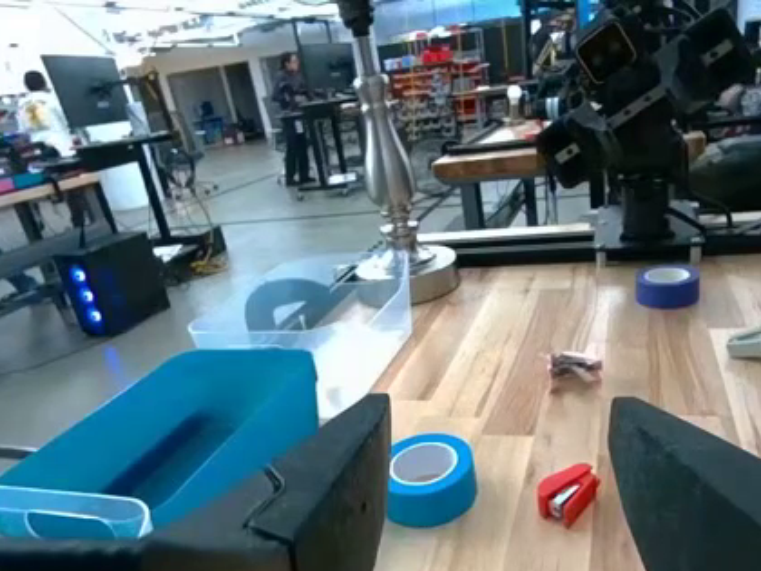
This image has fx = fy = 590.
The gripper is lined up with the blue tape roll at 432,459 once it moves 2.3 cm to the left and 15.1 cm down.
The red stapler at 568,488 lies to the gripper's right.
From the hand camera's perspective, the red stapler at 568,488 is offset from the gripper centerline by 15.1 cm down.
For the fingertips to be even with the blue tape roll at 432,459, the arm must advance 23.2 cm.
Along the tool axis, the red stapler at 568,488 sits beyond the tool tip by 20.1 cm.
